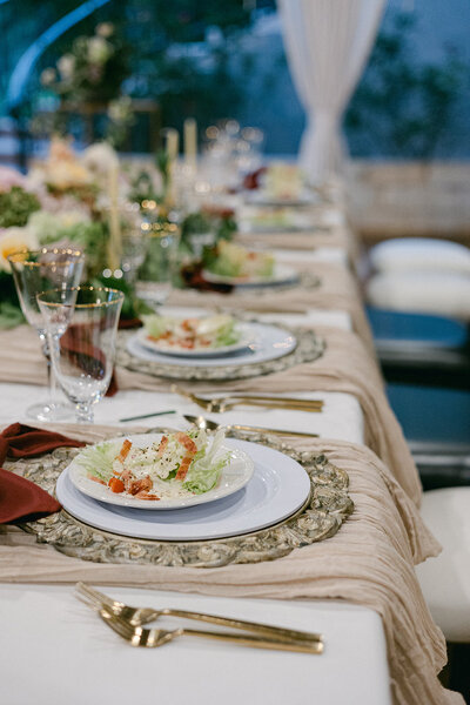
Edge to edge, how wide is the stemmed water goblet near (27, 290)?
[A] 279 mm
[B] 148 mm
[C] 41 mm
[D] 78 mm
D
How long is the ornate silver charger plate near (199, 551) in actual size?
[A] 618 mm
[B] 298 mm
B
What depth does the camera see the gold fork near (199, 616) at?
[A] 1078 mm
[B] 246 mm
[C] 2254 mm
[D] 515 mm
A
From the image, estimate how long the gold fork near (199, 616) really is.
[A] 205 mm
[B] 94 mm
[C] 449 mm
A
